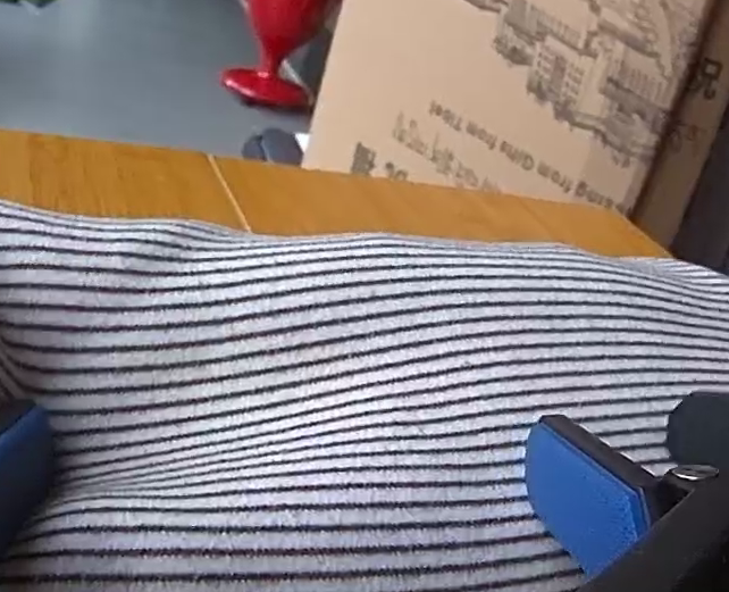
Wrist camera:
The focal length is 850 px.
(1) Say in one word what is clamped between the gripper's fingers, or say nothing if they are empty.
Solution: Nothing
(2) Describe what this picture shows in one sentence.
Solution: A gripper with blue finger pads is over pale fabric with dark stripes on a wooden surface, with a printed cardboard box and a shiny red object with a flared base behind it.
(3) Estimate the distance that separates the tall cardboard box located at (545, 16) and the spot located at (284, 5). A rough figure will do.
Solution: Roughly 134 centimeters.
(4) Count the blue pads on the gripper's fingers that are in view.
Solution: There are two blue finger pads in view.
